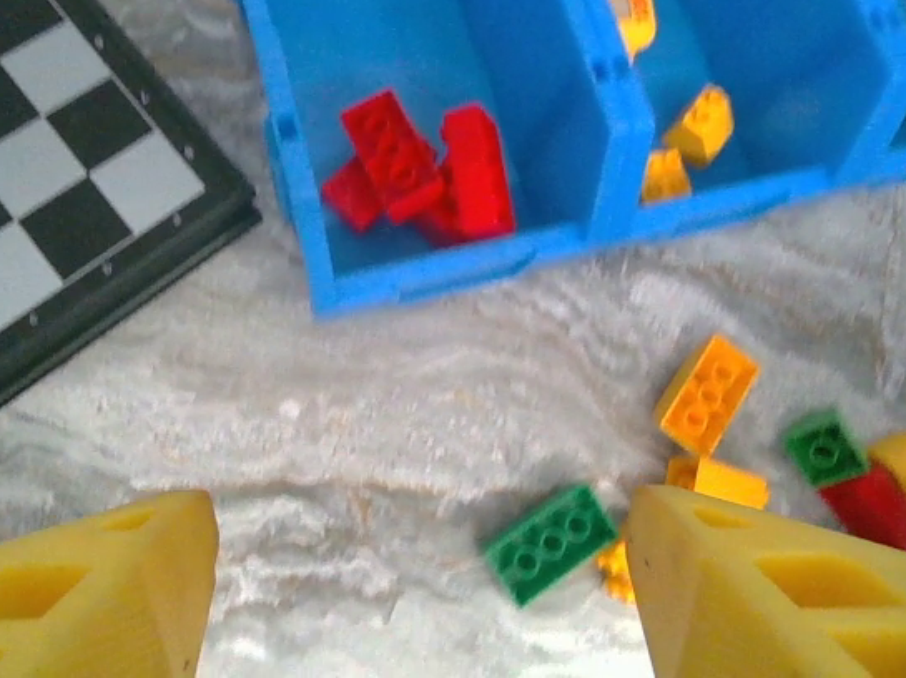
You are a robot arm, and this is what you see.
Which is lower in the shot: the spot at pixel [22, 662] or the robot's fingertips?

The spot at pixel [22, 662]

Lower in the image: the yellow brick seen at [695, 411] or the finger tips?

The finger tips

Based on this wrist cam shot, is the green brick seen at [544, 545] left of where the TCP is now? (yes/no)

No

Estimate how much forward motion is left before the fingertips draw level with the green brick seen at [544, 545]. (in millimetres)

171 mm

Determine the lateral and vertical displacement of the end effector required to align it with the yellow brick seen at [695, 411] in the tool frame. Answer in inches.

6.0 in right and 5.7 in down

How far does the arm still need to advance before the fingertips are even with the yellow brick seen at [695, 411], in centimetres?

22.1 cm

